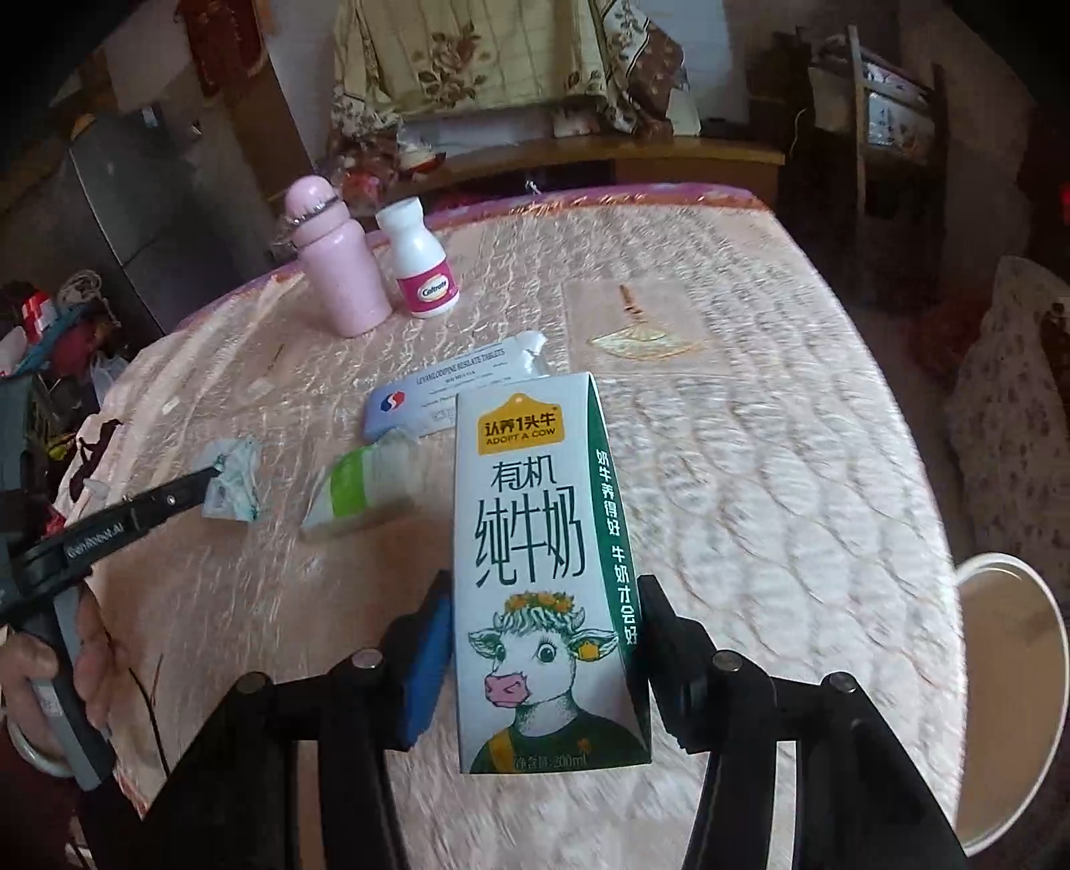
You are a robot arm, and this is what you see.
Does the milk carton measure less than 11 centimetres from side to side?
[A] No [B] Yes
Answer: B
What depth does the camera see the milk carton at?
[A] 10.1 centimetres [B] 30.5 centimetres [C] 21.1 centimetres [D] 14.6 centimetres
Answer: A
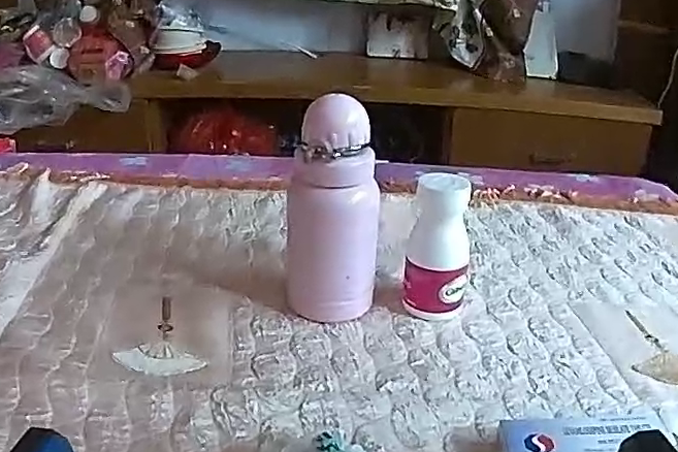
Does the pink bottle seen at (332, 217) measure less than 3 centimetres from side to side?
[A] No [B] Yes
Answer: A
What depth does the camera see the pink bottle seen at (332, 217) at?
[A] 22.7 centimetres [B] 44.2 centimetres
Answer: B
